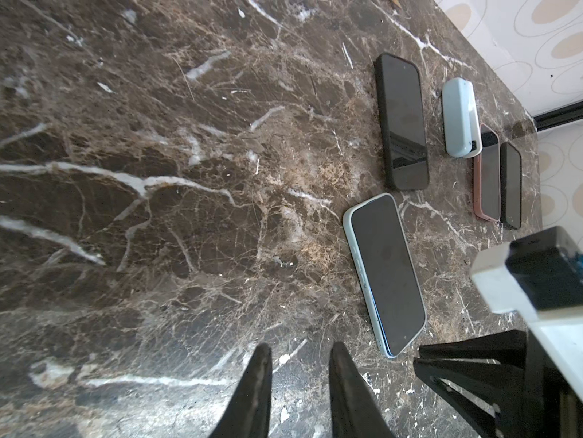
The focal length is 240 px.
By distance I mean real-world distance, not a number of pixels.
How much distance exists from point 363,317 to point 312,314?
6.5 centimetres

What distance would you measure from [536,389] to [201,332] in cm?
20.8

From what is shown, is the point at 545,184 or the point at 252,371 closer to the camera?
the point at 252,371

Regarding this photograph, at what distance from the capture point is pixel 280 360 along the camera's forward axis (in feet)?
0.640

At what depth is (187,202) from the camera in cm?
17.0

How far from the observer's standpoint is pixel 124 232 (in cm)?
15.1

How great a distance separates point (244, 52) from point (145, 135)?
10.3 cm

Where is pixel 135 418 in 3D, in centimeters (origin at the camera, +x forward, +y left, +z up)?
(14.6, 9.1, -10.9)

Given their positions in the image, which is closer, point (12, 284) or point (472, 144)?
point (12, 284)

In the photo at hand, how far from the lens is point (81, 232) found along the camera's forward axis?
141 millimetres

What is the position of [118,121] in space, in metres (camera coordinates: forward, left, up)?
(0.154, 0.106, 0.056)

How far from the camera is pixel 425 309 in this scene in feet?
0.936

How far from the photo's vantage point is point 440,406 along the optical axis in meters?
0.297

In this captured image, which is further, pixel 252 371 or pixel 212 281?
pixel 212 281

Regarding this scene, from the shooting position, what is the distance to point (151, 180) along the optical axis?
160mm

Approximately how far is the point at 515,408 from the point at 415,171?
0.222m

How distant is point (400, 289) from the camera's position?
0.867 ft

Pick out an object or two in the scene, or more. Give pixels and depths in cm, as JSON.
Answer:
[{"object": "black-cased phone", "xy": [403, 121], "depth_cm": 28.8}]
